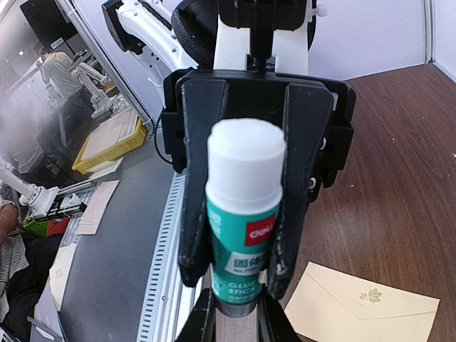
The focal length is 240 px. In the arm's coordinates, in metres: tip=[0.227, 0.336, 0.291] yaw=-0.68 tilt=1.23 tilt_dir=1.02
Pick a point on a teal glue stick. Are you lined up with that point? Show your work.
Teal glue stick: at (246, 147)
Going straight down, the gripper lands at: (235, 298)
Offset right in the image ~ 0.029 m
Offset up in the image ~ 0.010 m
Image right, in the arm's axes = (cos(yaw), sin(yaw)) = (cos(-0.68), sin(-0.68)) = (0.778, -0.629)
Image up, in the arm's axes = (-sin(yaw), cos(yaw)) = (0.629, 0.778)
Move = offset right * image right + offset up * image up = 0.029 * (0.778, -0.629) + 0.010 * (0.629, 0.778) = (0.029, -0.010) m
Goal = tip + move = (0.227, 0.336) + (0.029, -0.010) = (0.256, 0.326) m
Length of the move = sqrt(0.029**2 + (-0.010)**2) = 0.031 m
Lined up (within 0.02 m)? 0.031 >= 0.02, so no
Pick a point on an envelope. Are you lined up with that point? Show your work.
Envelope: at (335, 306)
Going straight down, the gripper lands at: (235, 298)
Offset right in the image ~ 0.048 m
Offset up in the image ~ 0.040 m (as if seen from straight overhead; perspective puts the point's pixel below the landing spot)
Image right, in the arm's axes = (cos(yaw), sin(yaw)) = (cos(-0.68), sin(-0.68)) = (0.778, -0.629)
Image up, in the arm's axes = (-sin(yaw), cos(yaw)) = (0.629, 0.778)
Move = offset right * image right + offset up * image up = 0.048 * (0.778, -0.629) + 0.040 * (0.629, 0.778) = (0.063, 0.001) m
Goal = tip + move = (0.227, 0.336) + (0.063, 0.001) = (0.290, 0.337) m
Length of the move = sqrt(0.063**2 + 0.001**2) = 0.063 m
Lined up (within 0.02 m)? 0.063 >= 0.02, so no
